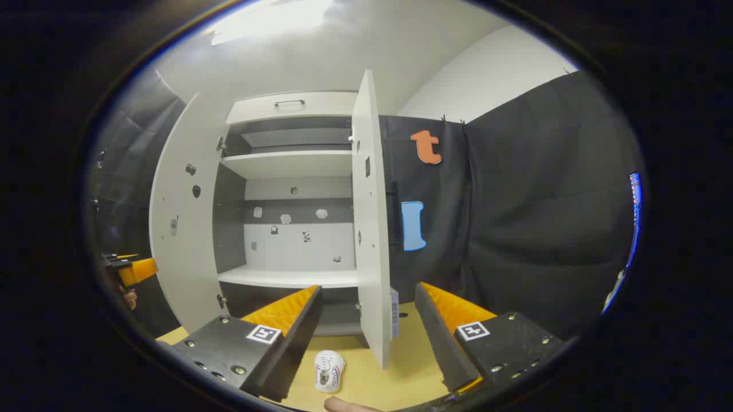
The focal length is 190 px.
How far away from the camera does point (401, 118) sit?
3.870 feet

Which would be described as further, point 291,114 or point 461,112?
point 461,112

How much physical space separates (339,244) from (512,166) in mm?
1032

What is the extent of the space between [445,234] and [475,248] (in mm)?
244

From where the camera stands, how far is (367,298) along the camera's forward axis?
36.3cm

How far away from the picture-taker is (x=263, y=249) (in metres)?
0.716

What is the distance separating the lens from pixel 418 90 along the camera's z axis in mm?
2084

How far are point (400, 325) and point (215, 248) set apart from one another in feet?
2.770

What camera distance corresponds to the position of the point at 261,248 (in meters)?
0.715

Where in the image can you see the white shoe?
[329,363]

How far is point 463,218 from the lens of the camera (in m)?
1.070

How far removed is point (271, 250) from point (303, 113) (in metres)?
0.666

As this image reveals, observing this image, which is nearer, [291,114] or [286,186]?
[291,114]

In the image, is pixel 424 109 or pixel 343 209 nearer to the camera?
pixel 343 209

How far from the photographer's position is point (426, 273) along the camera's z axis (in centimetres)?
98.8

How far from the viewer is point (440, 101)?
157.1 cm

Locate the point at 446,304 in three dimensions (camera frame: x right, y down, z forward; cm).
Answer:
(5.8, 7.8, 10.8)

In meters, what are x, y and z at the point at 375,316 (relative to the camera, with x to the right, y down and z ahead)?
(0.016, 0.230, 0.298)
